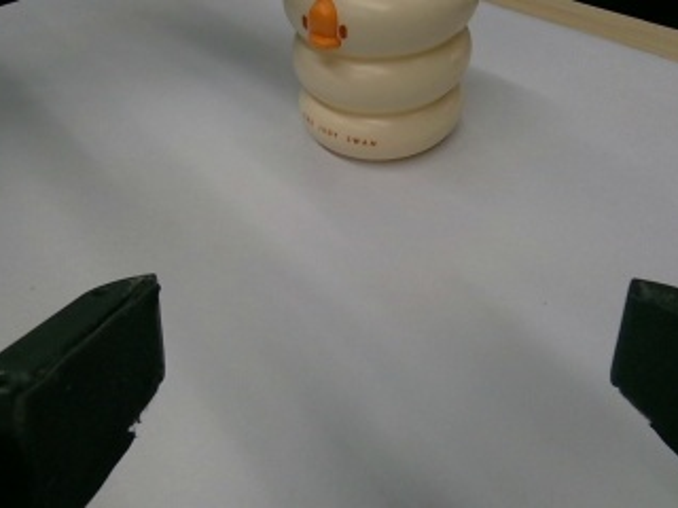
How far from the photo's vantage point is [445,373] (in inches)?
7.63

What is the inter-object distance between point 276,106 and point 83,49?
8.42 inches

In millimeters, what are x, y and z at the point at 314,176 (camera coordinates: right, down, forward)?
(-15, -47, 279)

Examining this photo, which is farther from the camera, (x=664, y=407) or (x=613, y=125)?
(x=613, y=125)

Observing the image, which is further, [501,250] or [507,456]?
[501,250]

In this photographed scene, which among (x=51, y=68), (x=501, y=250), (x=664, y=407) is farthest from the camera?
(x=51, y=68)

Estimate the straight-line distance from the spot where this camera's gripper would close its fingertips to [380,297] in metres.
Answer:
0.11

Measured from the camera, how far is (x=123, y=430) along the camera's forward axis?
2.93 inches

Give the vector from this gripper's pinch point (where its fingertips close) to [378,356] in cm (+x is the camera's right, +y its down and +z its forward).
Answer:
(0.8, 3.8, 8.9)

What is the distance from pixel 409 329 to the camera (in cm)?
20.9

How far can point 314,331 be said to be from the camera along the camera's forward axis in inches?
8.31

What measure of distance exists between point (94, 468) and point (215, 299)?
0.16 m

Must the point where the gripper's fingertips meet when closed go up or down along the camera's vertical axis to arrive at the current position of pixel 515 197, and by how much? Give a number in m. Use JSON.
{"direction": "up", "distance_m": 0.038}

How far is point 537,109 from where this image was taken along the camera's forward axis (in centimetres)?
30.6

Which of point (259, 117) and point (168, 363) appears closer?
point (168, 363)

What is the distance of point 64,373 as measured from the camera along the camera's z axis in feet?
0.20

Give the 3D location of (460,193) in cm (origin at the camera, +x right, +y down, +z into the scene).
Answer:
(6.9, -3.4, 26.1)

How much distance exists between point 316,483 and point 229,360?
0.214 ft

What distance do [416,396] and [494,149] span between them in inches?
6.64

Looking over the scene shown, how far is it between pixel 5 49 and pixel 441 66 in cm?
41.1

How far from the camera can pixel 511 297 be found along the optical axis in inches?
8.46

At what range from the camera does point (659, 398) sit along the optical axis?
78 mm

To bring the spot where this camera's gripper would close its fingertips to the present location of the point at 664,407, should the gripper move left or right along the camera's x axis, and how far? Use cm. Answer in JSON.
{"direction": "right", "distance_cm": 4.6}

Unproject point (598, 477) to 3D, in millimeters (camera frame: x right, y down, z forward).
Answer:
(94, 81, 164)

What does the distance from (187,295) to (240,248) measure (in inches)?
1.45

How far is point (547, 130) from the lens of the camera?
292mm

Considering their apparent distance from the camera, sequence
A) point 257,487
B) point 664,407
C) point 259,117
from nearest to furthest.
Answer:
point 664,407, point 257,487, point 259,117
